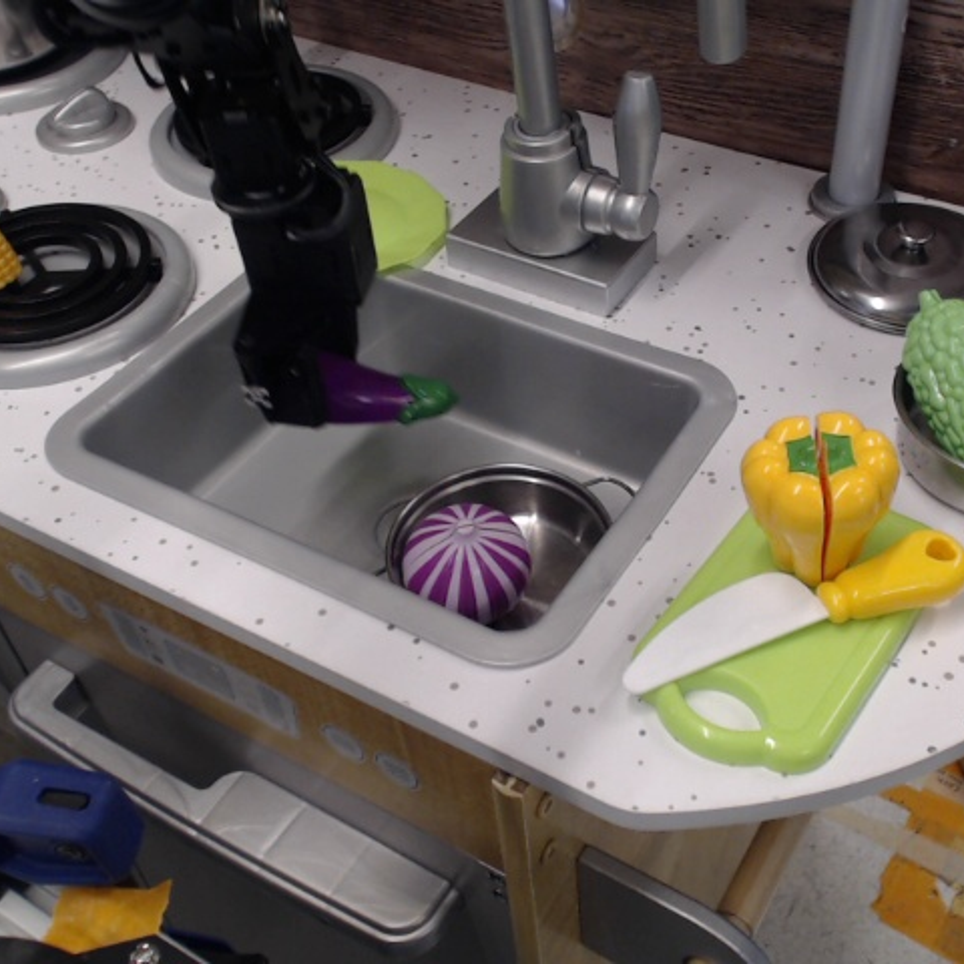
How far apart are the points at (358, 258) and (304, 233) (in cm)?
2.4
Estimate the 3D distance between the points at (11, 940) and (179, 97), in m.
0.293
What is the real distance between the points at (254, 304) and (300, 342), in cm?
2.3
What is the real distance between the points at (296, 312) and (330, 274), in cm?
2.1
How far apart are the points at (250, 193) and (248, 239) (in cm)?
2.0
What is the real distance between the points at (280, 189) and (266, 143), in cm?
2.0
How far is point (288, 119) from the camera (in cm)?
45.4
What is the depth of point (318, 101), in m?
0.476
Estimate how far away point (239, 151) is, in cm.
45.0
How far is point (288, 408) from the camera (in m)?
0.525
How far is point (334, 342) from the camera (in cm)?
55.9
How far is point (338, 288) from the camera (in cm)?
48.8
